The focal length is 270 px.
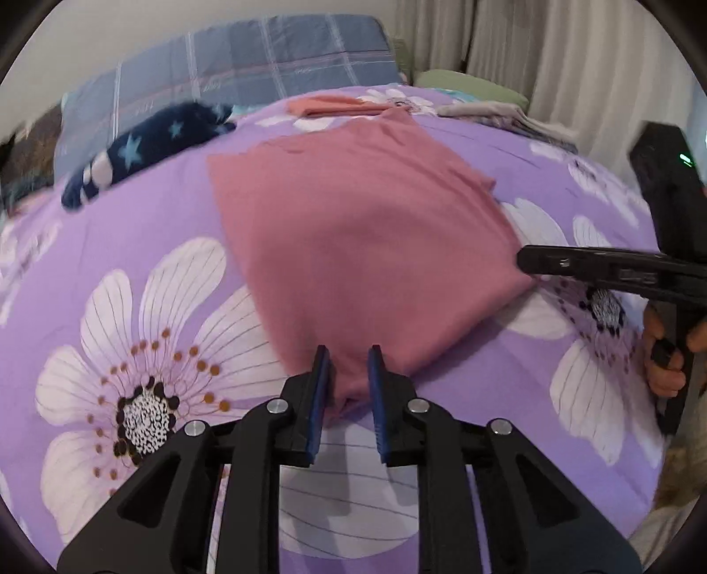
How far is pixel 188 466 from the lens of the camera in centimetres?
4.9

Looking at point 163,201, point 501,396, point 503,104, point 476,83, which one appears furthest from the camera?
point 476,83

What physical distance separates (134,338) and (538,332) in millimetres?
251

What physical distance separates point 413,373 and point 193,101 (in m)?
0.437

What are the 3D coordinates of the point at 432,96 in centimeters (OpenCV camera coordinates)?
(26.3, -61.3, 68.7)

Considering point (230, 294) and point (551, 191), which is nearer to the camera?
point (230, 294)

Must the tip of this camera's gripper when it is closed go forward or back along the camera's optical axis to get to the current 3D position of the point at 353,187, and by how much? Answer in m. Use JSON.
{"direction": "forward", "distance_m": 0.055}

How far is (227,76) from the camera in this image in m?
0.674

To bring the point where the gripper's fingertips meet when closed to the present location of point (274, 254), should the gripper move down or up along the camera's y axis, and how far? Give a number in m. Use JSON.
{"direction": "up", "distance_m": 0.053}

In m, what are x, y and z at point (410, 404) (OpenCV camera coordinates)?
(0.019, 0.037, 0.079)

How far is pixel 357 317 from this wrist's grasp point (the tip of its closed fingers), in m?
0.020

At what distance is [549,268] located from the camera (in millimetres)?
144

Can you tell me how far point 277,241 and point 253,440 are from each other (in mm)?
115

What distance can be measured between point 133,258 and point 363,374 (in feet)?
0.673

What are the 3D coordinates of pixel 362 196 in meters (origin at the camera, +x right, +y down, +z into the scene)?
(0.008, -0.060, 0.175)

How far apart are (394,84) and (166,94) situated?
896 mm

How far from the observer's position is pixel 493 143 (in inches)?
11.54

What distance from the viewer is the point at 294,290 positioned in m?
0.137

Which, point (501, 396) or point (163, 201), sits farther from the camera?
point (163, 201)

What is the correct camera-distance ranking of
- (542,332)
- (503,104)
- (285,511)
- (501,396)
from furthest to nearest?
(503,104), (542,332), (501,396), (285,511)

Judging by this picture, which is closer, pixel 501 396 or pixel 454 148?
pixel 501 396

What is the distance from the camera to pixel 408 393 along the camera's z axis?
8.8cm

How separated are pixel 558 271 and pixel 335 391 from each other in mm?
155

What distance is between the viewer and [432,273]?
5.92 inches

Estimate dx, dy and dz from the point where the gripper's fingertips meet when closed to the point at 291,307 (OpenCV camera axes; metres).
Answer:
(-0.029, -0.024, 0.002)

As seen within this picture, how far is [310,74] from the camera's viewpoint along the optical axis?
2.672 ft

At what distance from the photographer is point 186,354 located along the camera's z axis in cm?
12.5
